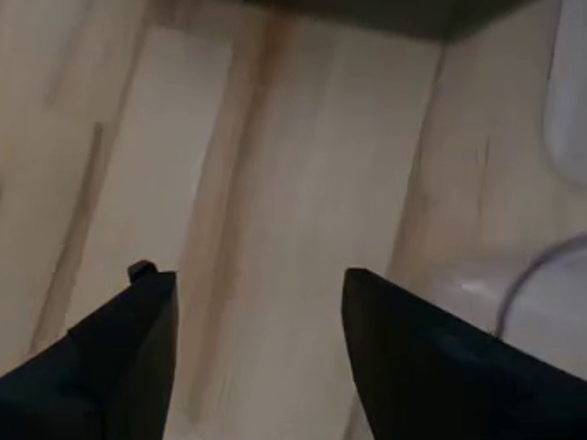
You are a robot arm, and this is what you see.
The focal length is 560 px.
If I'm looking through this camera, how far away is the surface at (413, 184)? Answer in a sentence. The depth at the surface at (413, 184) is 26.8 centimetres.
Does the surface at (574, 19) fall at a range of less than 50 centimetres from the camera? Yes.
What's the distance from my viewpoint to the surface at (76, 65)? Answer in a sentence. From the lens, the surface at (76, 65) is about 25.0 centimetres away.
